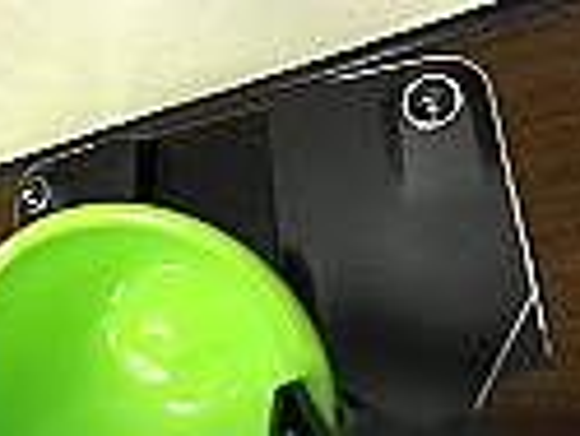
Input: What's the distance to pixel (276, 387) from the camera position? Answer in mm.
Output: ~144 mm
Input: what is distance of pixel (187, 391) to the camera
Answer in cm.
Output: ~16.3 cm
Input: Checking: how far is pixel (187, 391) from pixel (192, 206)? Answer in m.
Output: ~0.414 m
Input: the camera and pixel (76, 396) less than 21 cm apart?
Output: yes
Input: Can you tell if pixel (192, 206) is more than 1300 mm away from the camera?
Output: no
